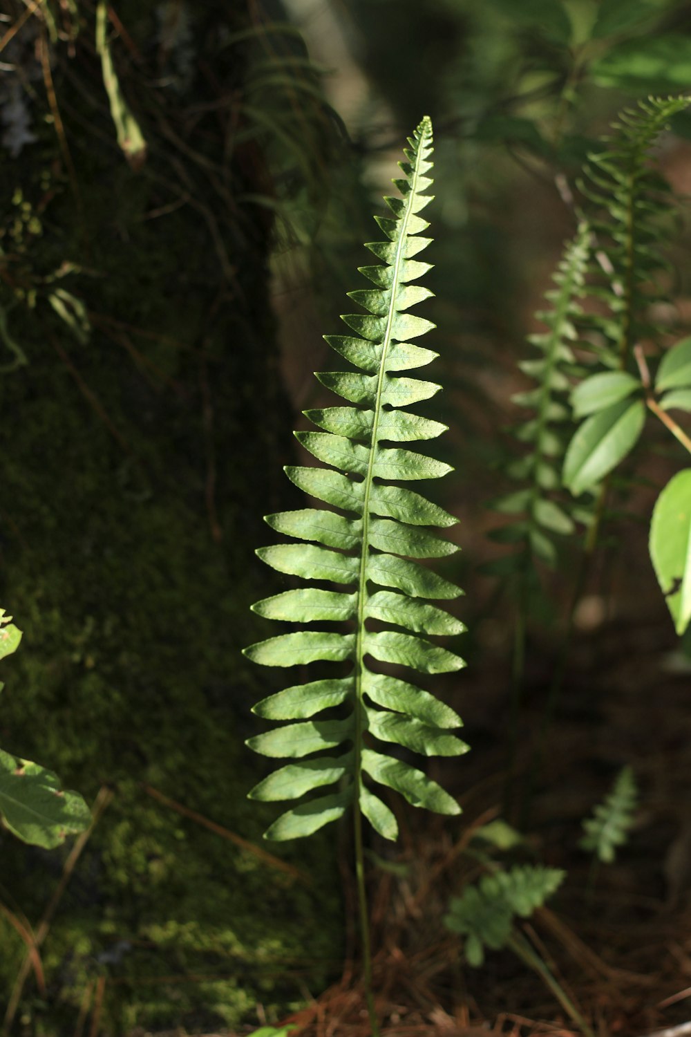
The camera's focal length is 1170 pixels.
- So how far away from us is the green leaf at (302, 738) in this picture? A rough figure will do.
- 39 centimetres.
- I'd like to know the width of the green leaf at (302, 738). A rough figure will do.
- 1 centimetre.
- how long the green leaf at (302, 738) in real life
A rough figure will do.
- 3 centimetres.
- What's the camera depth reading for the small fern sprout at (499, 906)? A rough figure will do.
- 44 centimetres.
